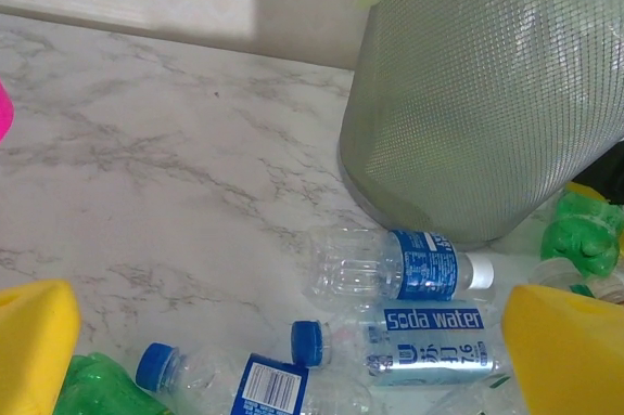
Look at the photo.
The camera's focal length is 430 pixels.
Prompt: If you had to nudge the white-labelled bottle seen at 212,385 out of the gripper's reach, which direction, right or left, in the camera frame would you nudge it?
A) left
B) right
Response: A

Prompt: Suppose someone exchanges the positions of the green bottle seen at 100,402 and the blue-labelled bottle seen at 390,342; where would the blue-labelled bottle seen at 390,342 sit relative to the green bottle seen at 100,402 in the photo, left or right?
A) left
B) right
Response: A

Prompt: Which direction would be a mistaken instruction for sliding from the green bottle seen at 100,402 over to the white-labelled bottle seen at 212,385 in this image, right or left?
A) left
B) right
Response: A

